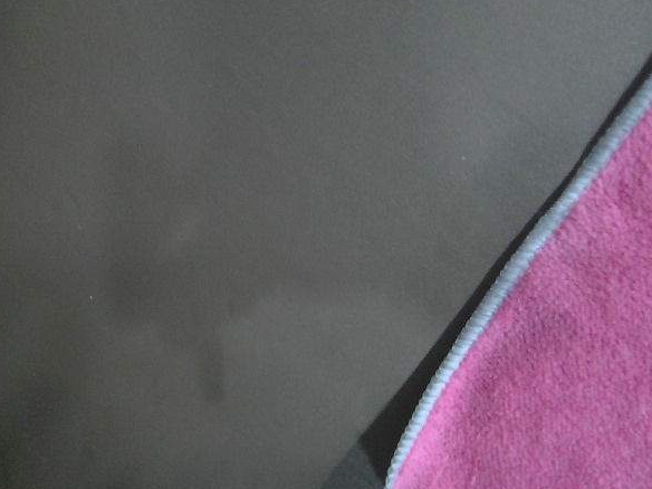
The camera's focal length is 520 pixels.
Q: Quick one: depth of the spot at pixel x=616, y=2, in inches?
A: 6.7 in
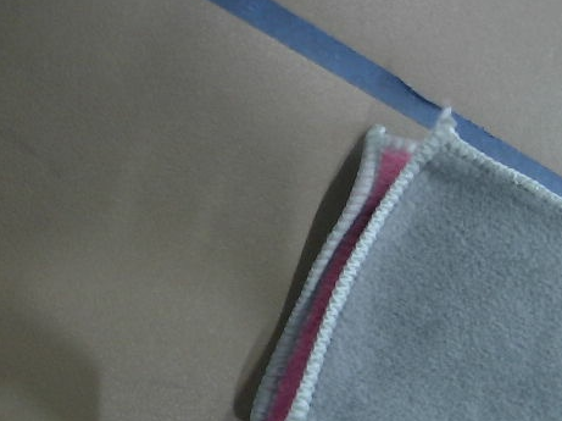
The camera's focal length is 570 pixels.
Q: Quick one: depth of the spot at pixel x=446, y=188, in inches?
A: 7.9 in
